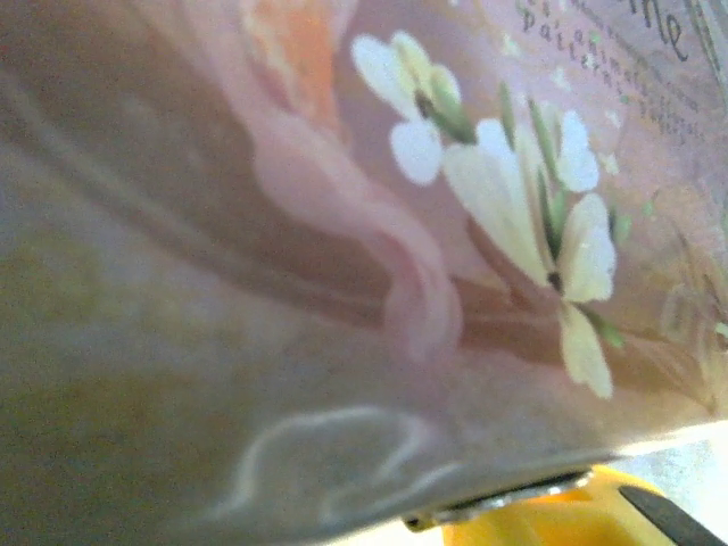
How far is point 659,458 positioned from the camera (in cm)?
22.2
